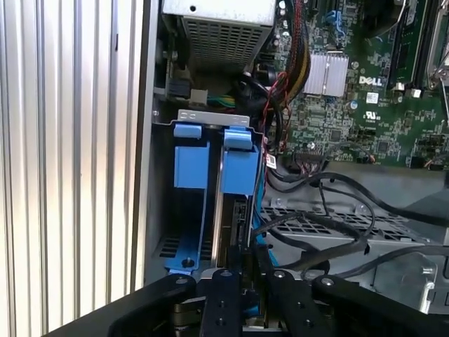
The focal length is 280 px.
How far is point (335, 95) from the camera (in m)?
0.30
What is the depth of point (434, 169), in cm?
32.5
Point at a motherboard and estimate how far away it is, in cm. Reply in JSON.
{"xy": [396, 116], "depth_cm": 31.5}
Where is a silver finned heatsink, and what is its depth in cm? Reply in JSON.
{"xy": [326, 81], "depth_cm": 29.8}
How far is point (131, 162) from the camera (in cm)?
32.7
